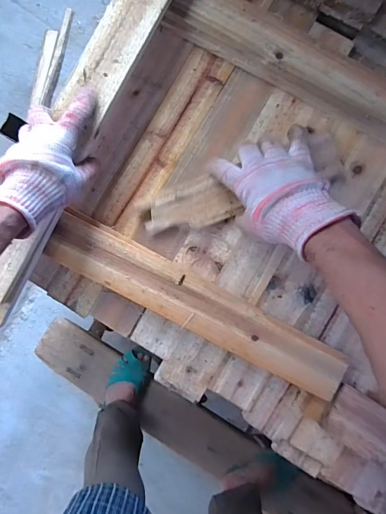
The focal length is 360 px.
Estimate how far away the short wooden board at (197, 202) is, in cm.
46.5
